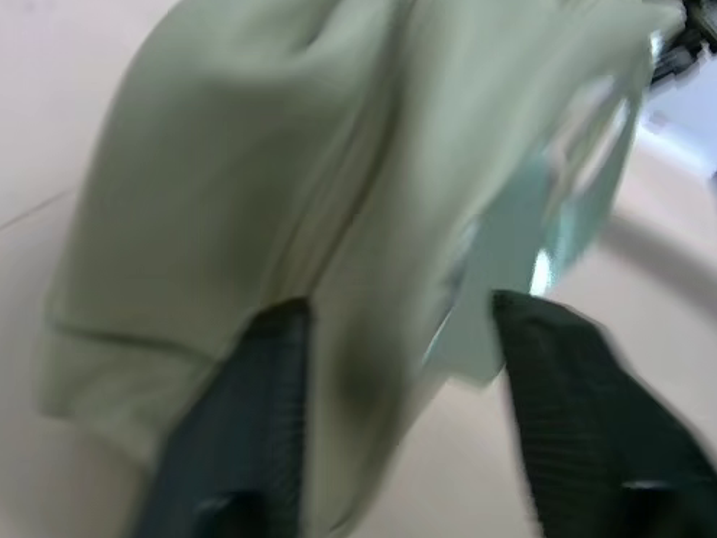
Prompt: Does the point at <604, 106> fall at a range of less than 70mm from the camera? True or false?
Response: False.

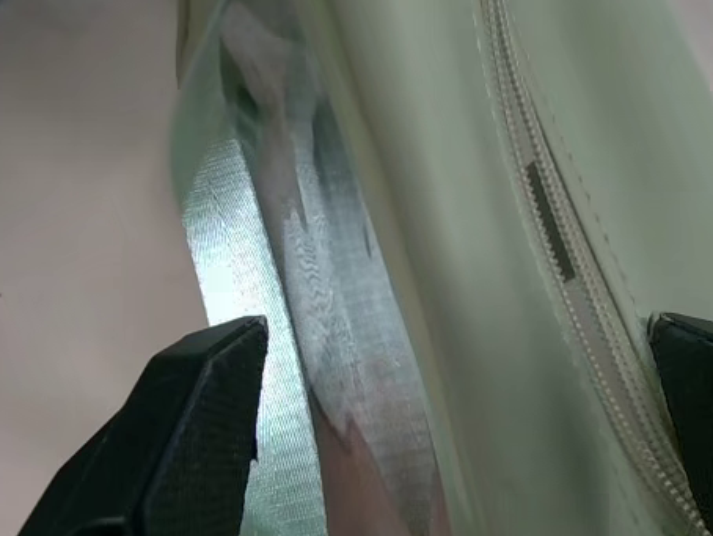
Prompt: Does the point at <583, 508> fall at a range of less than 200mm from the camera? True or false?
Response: True.

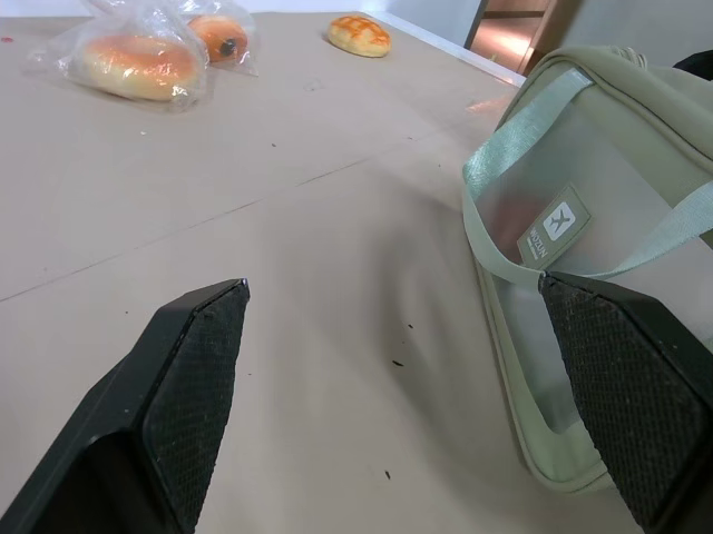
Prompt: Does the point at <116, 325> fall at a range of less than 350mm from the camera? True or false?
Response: True.

